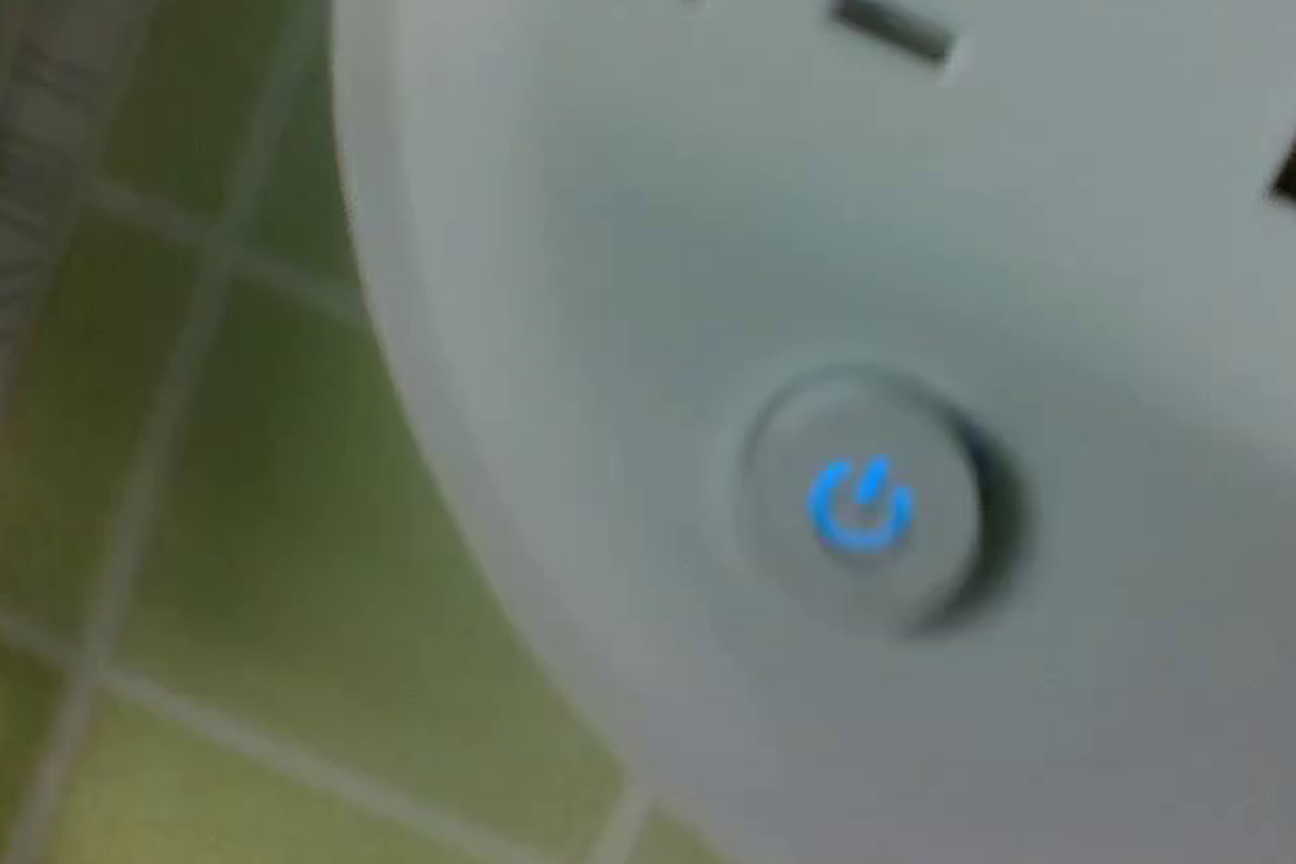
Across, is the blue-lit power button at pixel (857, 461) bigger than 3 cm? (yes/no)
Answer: No
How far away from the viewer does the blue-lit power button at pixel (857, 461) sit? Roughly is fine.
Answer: 0.12 m
